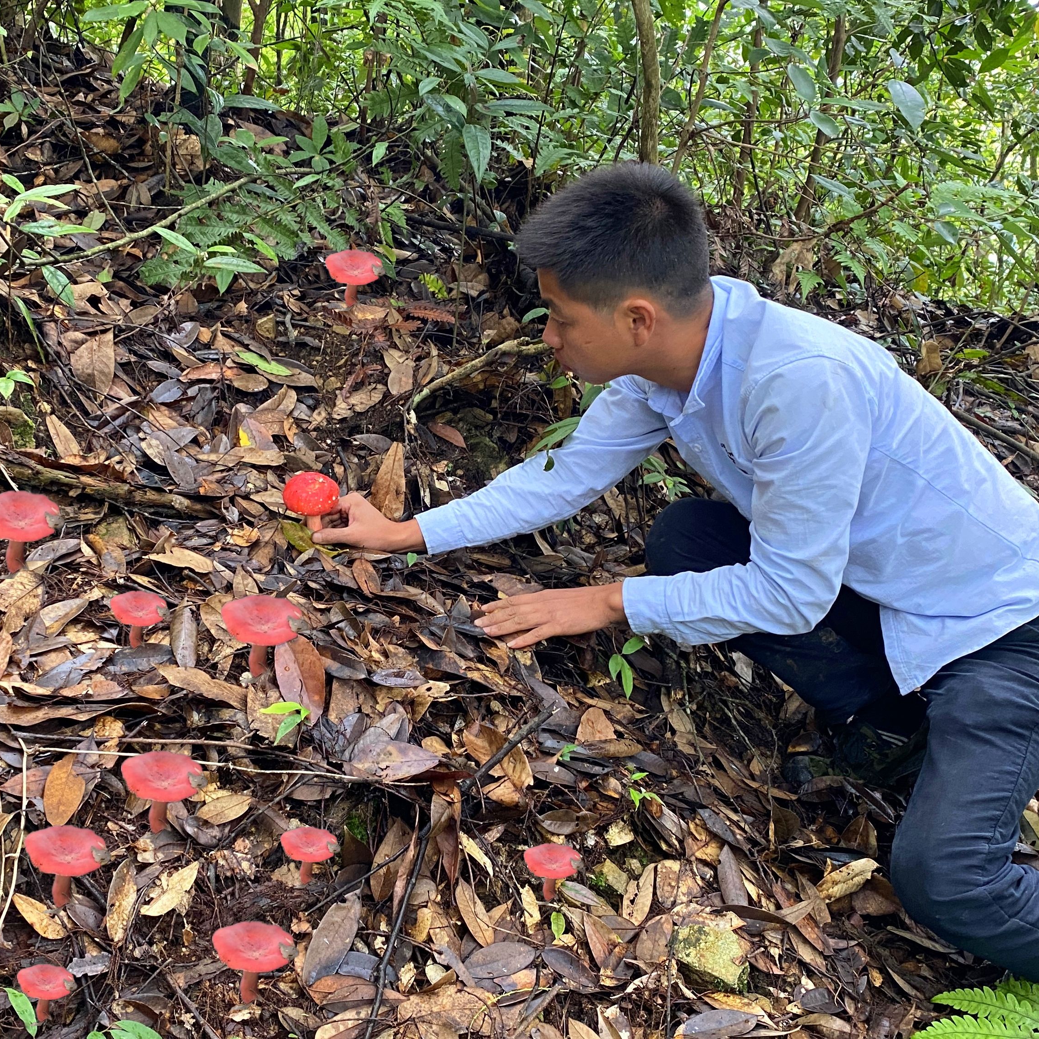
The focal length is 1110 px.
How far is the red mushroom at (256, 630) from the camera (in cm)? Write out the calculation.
Opposite edges: (227, 602), (265, 671)
Real size ≈ 22.5 cm
Size in the image = √((265 - 227)² + (671 - 602)²) = 79 px
Distance = focal length × real size / size in the image = 1110 × 22.5 / 79 = 316.1 cm
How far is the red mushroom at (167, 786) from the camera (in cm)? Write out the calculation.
Opposite edges: (126, 759), (164, 828)
Real size ≈ 19.9 cm
Size in the image = √((164 - 126)² + (828 - 759)²) = 79 px
Distance = focal length × real size / size in the image = 1110 × 19.9 / 79 = 279.6 cm
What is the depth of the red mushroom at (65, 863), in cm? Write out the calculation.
Opposite edges: (30, 833), (69, 901)
Real size ≈ 18.7 cm
Size in the image = √((69 - 30)² + (901 - 833)²) = 78 px
Distance = focal length × real size / size in the image = 1110 × 18.7 / 78 = 266.1 cm
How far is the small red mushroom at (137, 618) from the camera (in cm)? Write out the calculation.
Opposite edges: (114, 596), (140, 644)
Real size ≈ 16.2 cm
Size in the image = √((140 - 114)² + (644 - 596)²) = 55 px
Distance = focal length × real size / size in the image = 1110 × 16.2 / 55 = 326.9 cm
